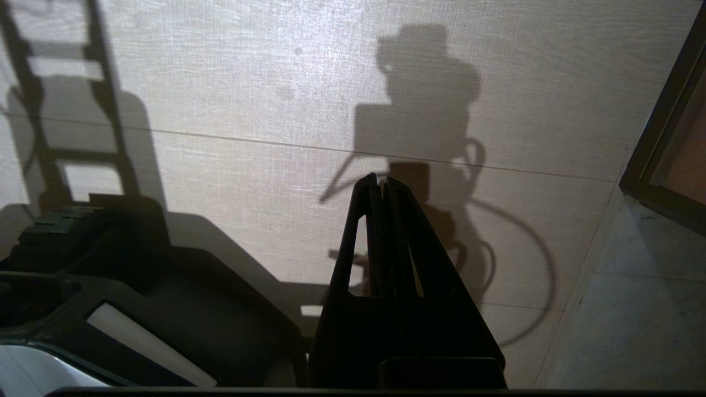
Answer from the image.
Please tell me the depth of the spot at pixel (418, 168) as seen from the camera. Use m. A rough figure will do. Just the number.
0.44

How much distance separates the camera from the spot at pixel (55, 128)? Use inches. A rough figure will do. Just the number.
17

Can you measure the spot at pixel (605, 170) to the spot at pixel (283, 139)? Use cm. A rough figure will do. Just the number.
40

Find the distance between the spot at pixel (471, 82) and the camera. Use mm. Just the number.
399

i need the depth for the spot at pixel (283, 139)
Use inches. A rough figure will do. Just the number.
17

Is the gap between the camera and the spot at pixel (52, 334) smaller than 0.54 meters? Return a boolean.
True

